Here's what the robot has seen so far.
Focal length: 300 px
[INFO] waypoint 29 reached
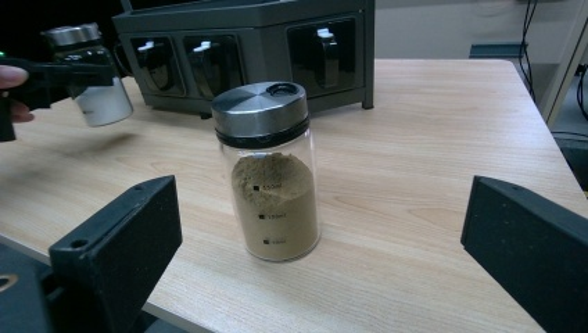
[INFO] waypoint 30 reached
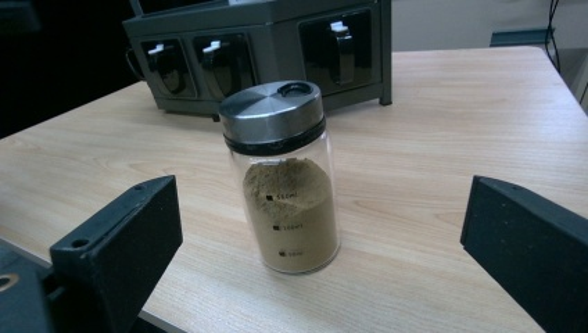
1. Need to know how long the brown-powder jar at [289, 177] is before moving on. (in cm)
~11 cm.
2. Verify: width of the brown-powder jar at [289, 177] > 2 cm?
Yes.
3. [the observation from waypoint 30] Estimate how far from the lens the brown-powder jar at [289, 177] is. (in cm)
~15 cm.
